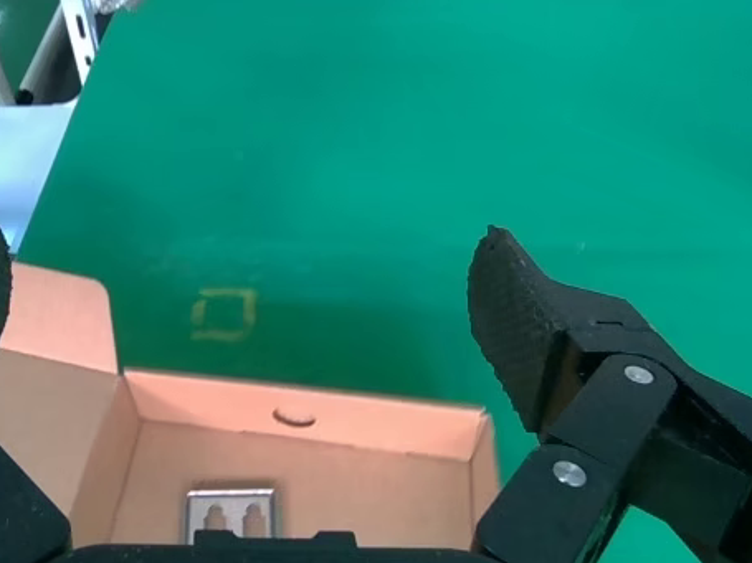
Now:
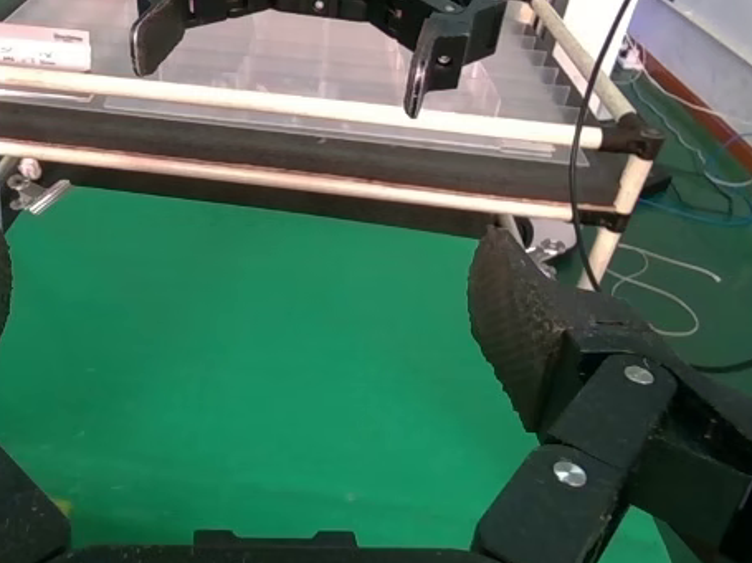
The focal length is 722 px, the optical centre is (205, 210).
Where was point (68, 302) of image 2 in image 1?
[193, 91]
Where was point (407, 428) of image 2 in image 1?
[625, 167]
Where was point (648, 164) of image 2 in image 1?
out of view
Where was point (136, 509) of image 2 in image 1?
[327, 288]
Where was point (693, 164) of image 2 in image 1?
out of view
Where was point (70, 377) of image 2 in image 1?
[215, 165]
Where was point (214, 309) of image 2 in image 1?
[361, 74]
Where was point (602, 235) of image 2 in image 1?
out of view
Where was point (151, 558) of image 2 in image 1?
on the gripper
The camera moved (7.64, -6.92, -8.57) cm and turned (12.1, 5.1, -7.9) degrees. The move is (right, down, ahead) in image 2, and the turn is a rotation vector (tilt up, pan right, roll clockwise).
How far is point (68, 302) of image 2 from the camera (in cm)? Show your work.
Same point in image 1: (193, 91)
Lens distortion: small
Without the rotation = (193, 91) rotated by (-12.1, -5.1, 7.9) degrees = (135, 239)
Disparity in x = 135 − 68 = 67 px
Pixels from centre = 135 − 205 = -70 px
Depth = (focal length × move right − pixels from centre × move ahead) ÷ disparity = (722 × 7.64 − (-70) × (-8.57)) ÷ 67 = (5516.08 − 599.9) ÷ 67 = 4916.18 ÷ 67 = 73.4 cm
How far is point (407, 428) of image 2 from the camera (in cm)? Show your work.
Same point in image 1: (625, 167)
Lens distortion: small
Without the rotation = (625, 167) rotated by (-12.1, -5.1, 7.9) degrees = (541, 371)
Disparity in x = 541 − 407 = 134 px
Pixels from centre = 541 − 205 = 336 px
Depth = (focal length × move right − pixels from centre × move ahead) ÷ disparity = (722 × 7.64 − 336 × (-8.57)) ÷ 134 = (5516.08 − (-2879.52)) ÷ 134 = 8395.6 ÷ 134 = 62.7 cm
